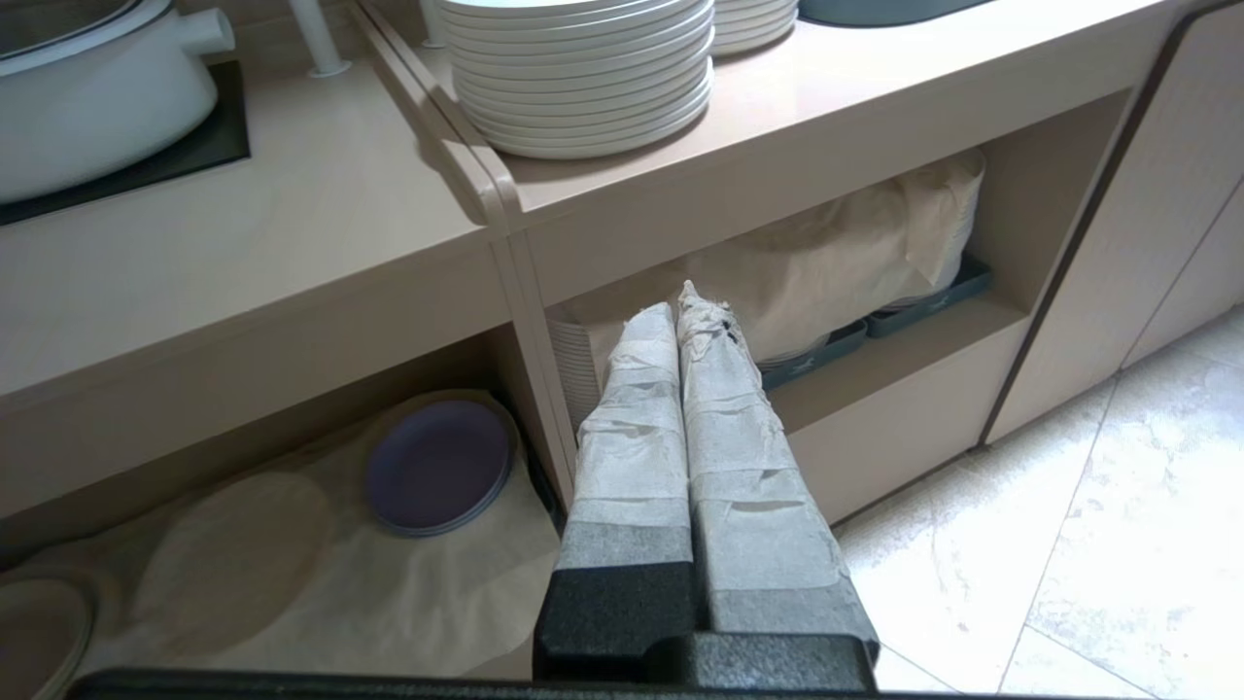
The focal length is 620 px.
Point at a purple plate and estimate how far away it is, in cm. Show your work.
Location: (438, 465)
Edges: (364, 501), (514, 429)
Size in pixels = sqrt((514 - 364)^2 + (501 - 429)^2) = 166 px
Physical size: about 20.3 cm
Depth = focal length * physical size / size in pixels = 620 * 20.3 / 166 = 75.8 cm
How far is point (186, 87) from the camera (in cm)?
63.1
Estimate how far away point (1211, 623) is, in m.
0.957
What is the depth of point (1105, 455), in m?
1.171
